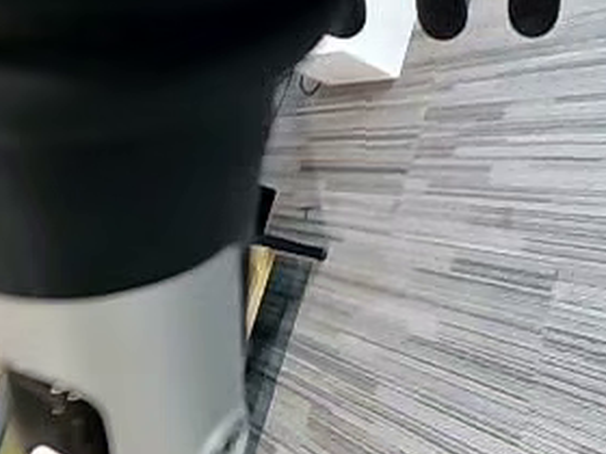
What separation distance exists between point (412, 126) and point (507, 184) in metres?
0.281

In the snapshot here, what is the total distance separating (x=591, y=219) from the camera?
80.9 centimetres

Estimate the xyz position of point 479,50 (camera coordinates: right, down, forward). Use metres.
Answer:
(0.292, -0.293, 1.079)

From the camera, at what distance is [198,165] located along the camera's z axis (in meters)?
0.058

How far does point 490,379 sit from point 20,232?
89.4 centimetres

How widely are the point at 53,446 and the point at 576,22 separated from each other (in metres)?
0.990

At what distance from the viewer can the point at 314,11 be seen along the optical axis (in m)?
0.060

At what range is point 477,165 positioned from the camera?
1.013m

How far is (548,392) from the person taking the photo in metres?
0.803

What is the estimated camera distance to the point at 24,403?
6.9cm

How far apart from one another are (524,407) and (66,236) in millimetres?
853

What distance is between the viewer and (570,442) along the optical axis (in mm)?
763

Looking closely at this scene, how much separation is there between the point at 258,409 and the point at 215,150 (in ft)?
4.361

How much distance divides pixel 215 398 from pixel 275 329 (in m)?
1.304

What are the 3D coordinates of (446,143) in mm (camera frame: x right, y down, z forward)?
(236, -136, 1083)

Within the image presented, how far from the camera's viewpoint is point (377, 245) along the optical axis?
1.168 metres

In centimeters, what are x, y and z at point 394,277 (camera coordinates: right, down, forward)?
(15.1, 8.3, 110.2)

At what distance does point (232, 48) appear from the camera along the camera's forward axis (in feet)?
0.177
